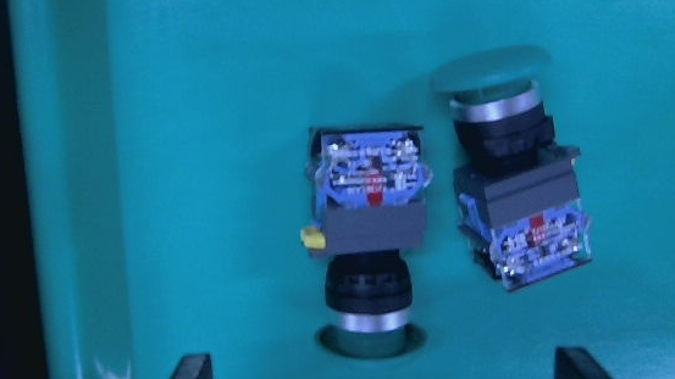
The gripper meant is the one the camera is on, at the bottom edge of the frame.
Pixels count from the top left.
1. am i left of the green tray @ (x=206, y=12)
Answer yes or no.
no
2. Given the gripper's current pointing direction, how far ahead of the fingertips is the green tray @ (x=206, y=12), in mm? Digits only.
33
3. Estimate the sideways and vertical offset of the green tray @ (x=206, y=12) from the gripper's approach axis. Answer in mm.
left by 55 and up by 104
